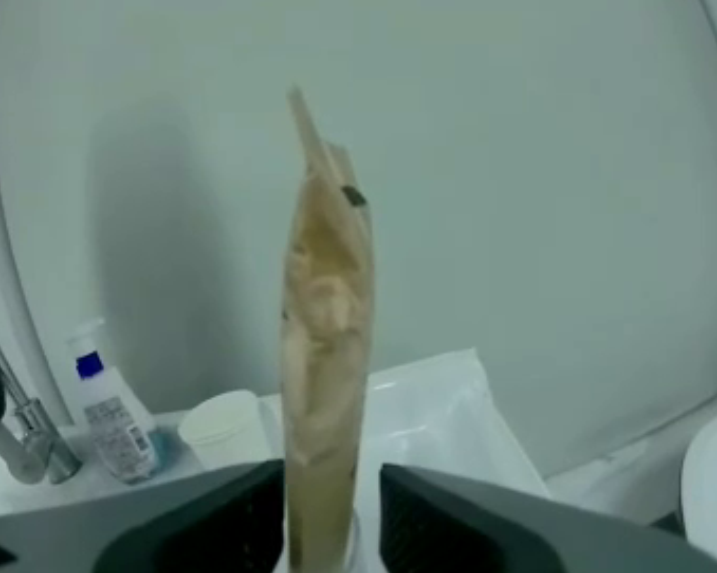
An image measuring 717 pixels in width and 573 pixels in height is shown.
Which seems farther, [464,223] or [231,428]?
[464,223]

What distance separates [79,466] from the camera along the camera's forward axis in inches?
10.97

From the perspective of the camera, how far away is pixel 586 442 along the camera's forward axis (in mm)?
462

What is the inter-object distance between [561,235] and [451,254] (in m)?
0.17

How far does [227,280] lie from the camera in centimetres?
43.1

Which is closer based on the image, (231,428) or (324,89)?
(231,428)

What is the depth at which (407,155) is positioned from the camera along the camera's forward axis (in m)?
0.40

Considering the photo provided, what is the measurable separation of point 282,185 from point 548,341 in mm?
444

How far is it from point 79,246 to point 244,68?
0.38m

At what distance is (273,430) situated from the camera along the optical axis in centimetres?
26.8

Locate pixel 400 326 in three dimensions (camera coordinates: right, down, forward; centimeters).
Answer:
(5.9, 5.6, 44.0)

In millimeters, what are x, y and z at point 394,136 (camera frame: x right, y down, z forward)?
(47, -195, 398)

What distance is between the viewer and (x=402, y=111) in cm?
39.2

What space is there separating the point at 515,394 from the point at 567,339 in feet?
0.39

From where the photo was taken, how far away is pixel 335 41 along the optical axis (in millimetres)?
376

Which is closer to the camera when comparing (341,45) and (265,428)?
(265,428)

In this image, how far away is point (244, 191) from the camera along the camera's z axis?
16.19 inches

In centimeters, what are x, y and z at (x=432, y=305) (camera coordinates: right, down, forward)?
(10.2, 2.6, 43.4)

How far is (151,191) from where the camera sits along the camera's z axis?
0.41m

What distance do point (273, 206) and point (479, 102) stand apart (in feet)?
1.00

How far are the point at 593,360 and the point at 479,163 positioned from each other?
0.36m
